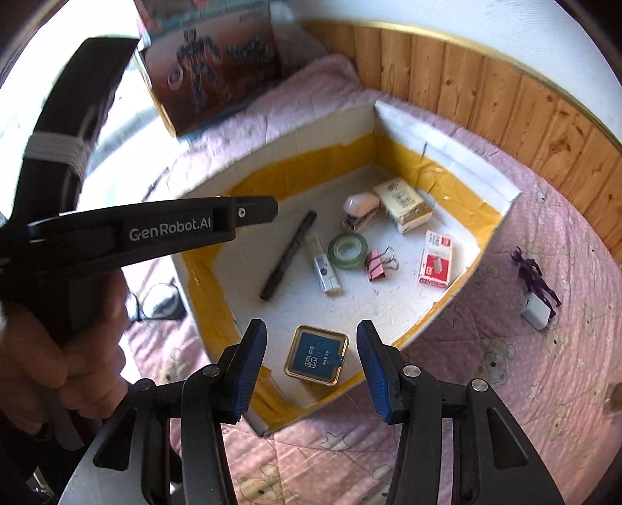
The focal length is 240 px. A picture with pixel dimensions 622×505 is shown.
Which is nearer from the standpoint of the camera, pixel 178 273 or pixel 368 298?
pixel 178 273

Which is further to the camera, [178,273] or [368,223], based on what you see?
[368,223]

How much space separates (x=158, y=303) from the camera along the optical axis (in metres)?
0.273

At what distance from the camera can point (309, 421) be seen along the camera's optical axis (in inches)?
8.02

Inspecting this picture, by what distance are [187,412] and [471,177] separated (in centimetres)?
30.9

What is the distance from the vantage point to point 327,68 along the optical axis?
1.750 ft

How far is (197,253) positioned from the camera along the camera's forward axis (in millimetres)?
262

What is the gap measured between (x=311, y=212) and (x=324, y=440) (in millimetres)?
277

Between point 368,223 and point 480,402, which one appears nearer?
point 480,402

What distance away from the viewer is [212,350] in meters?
0.137

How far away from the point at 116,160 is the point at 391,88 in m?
0.960

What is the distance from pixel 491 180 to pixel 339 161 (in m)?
0.204

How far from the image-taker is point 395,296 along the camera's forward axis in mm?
258

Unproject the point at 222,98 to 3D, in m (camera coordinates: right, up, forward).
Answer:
(-0.277, 0.517, 0.582)

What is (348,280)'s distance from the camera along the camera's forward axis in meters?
0.276

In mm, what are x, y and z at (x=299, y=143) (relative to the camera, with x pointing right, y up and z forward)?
(-12, 139, 255)

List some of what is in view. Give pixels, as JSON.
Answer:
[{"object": "white charger", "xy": [539, 311]}]

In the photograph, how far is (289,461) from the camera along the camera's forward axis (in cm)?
18.1
